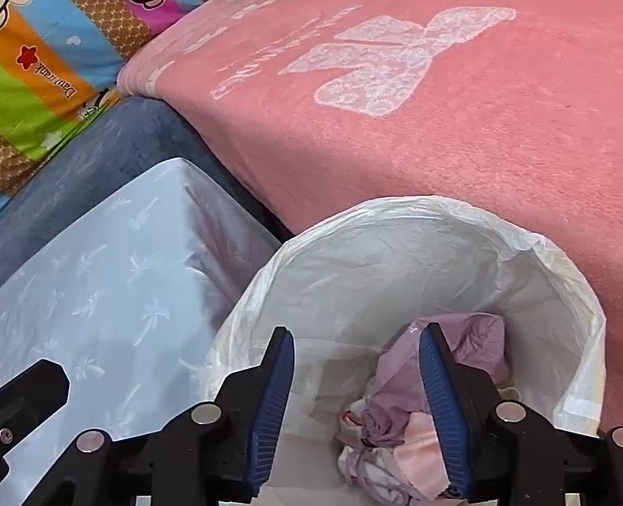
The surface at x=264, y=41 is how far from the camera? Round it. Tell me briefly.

The surface at x=264, y=41 lies at roughly 60 cm from the camera.

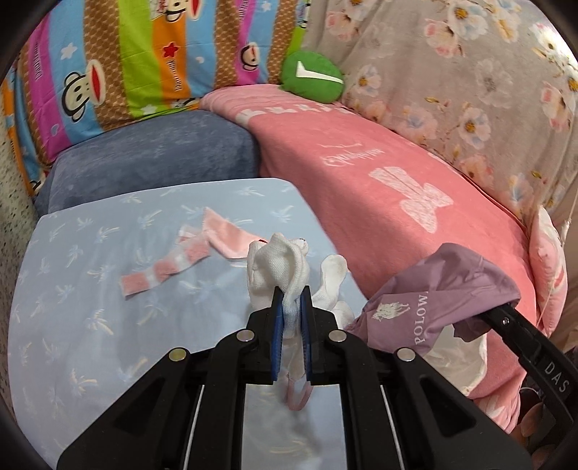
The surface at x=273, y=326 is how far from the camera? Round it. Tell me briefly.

The surface at x=273, y=326 lies at roughly 9 cm from the camera.

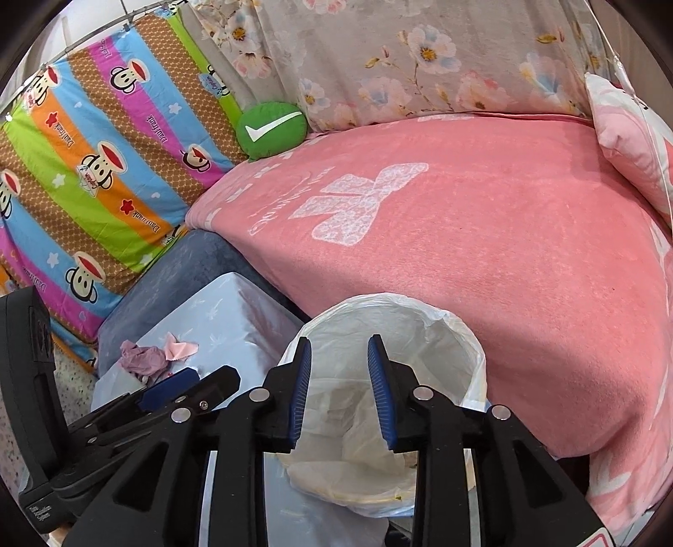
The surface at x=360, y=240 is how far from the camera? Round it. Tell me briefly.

The surface at x=360, y=240 lies at roughly 39 cm from the camera.

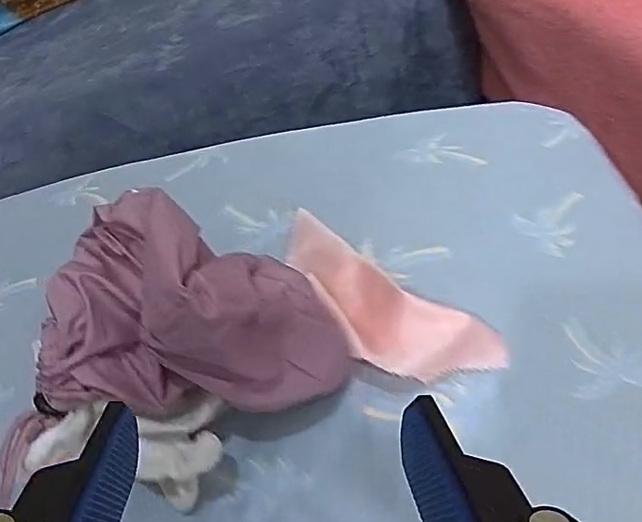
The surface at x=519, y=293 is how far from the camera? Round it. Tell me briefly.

The surface at x=519, y=293 lies at roughly 28 cm from the camera.

